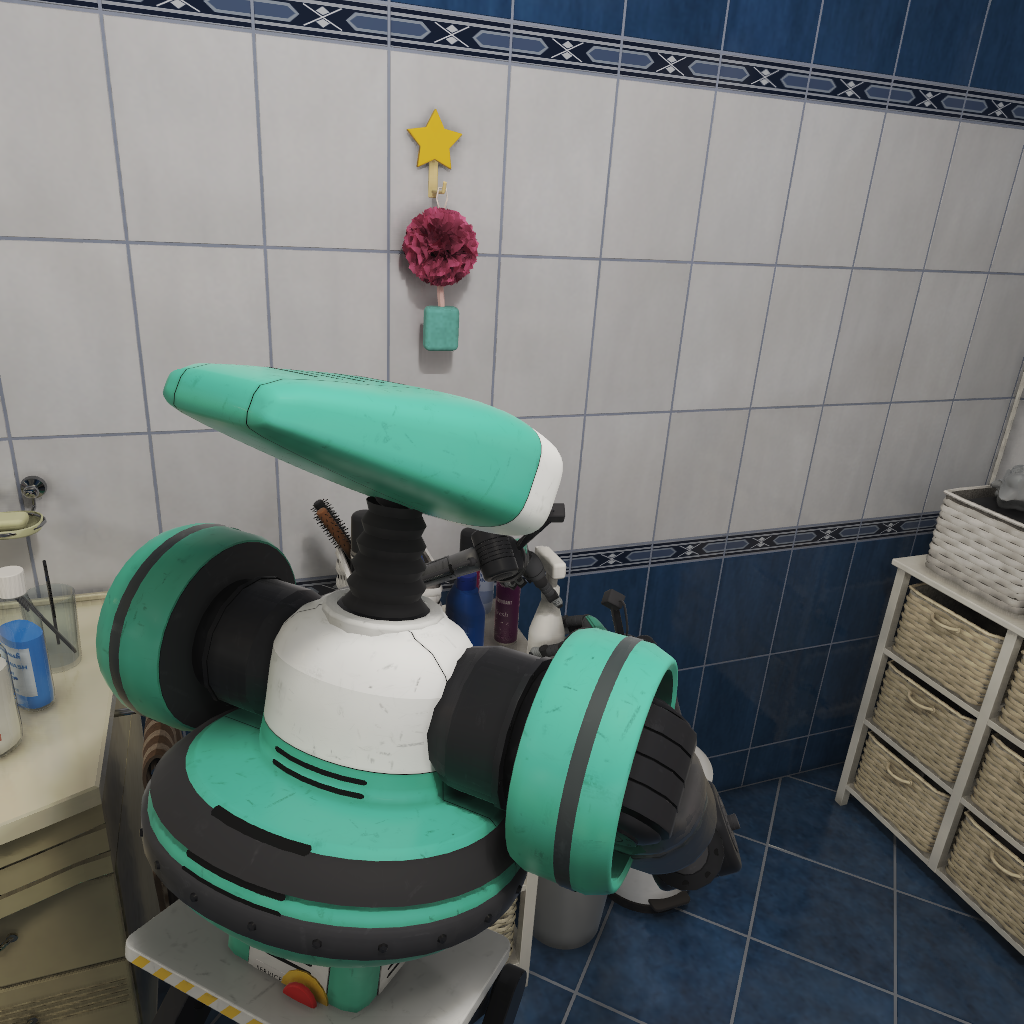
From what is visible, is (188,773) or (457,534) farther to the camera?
(457,534)

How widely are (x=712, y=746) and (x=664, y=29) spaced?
1.652 meters

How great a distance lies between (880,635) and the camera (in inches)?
77.70

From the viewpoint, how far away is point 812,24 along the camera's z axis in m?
1.446

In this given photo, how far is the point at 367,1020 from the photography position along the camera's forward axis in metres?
0.625

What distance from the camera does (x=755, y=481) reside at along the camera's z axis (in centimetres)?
180.6

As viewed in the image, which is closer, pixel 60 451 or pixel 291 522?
pixel 60 451

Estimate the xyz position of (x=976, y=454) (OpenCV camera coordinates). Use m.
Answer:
(1.197, -0.148, 2.033)

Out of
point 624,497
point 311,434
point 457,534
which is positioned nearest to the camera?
point 311,434

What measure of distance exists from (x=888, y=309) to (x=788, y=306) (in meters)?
0.275

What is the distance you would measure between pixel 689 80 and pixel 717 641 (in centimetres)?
123.6

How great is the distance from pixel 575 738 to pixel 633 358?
115.4 cm

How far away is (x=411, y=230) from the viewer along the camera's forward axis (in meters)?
1.290

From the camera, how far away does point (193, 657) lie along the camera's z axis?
703 mm

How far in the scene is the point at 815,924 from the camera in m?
1.792

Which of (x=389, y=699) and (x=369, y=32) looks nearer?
(x=389, y=699)

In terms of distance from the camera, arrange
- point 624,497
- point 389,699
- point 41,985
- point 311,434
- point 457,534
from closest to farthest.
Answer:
point 311,434
point 389,699
point 41,985
point 457,534
point 624,497

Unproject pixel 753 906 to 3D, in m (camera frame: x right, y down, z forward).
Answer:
(0.560, 0.915, 1.830)

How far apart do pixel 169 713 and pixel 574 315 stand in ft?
3.472

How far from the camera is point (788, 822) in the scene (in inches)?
82.12

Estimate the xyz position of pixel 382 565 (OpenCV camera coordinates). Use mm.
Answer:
(-104, 43, 635)

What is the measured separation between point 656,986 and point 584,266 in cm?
145.3

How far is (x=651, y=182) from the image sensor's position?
1451 mm
